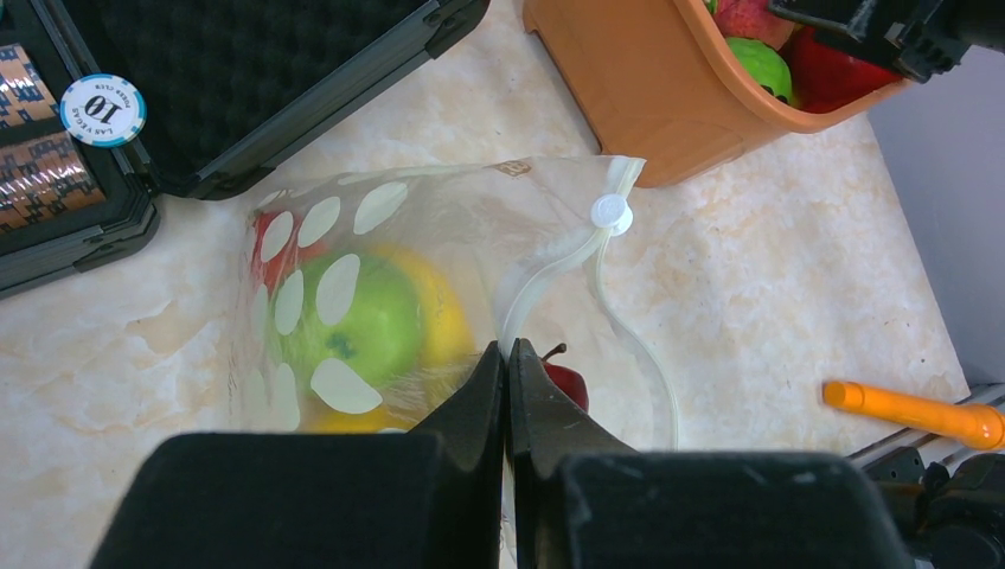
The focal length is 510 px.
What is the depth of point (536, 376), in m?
0.115
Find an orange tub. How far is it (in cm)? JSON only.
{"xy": [674, 106], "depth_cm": 35.9}
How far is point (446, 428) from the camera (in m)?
0.083
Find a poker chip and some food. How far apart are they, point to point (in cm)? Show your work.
Poker chip: at (102, 107), depth ≈ 27.0 cm
Food: at (762, 62), depth ≈ 35.2 cm
Difference across the image ≈ 39.7 cm
Depth difference = 35.2 - 27.0 = 8.2 cm
Distance = √(difference across the image² + depth difference²) = √(39.7² + 8.2²) = 40.5 cm
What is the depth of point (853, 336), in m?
0.542
